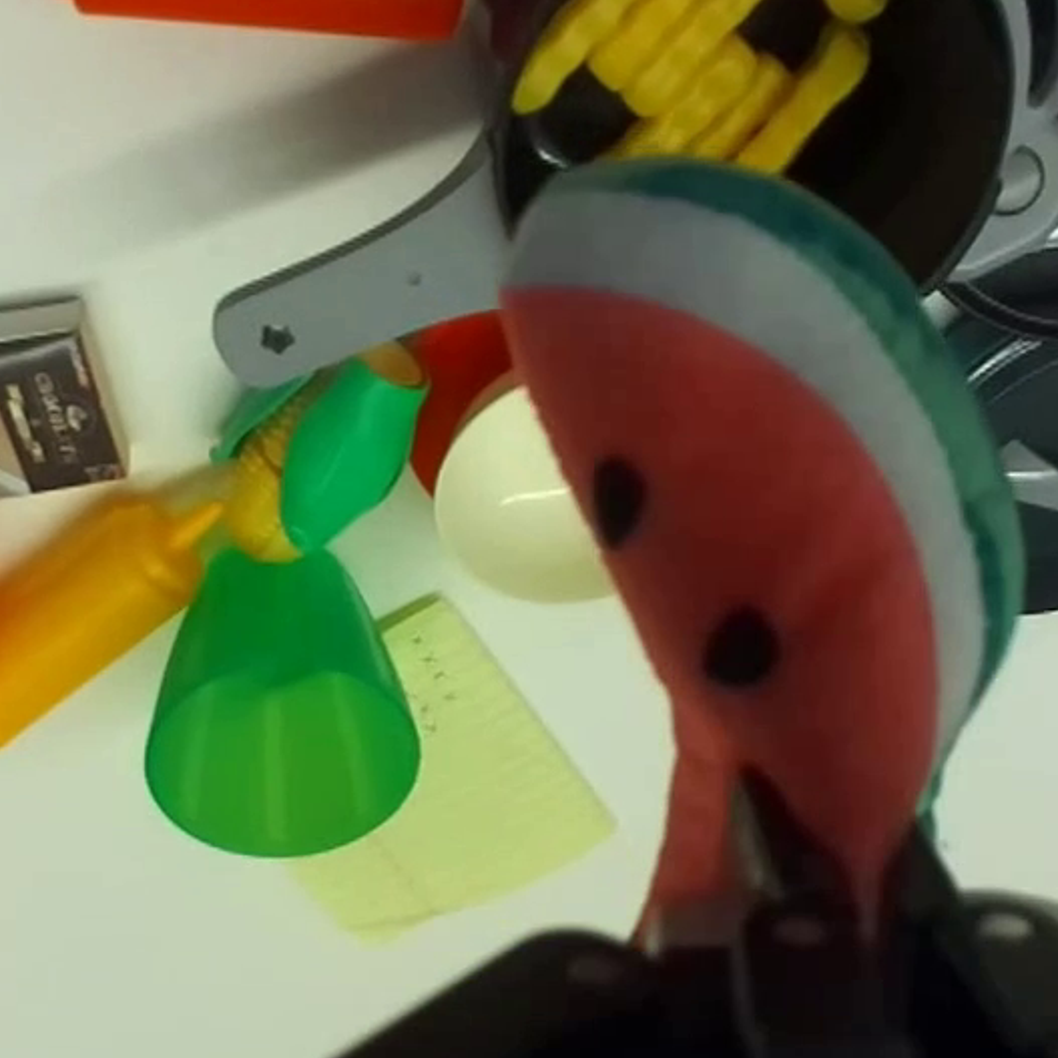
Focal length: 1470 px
Pulling the green cup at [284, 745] to centre it in the picture: is the trailing edge its left or right side? Answer: Left.
Is the green cup lost if only the left half of the frame is kept? Answer: No.
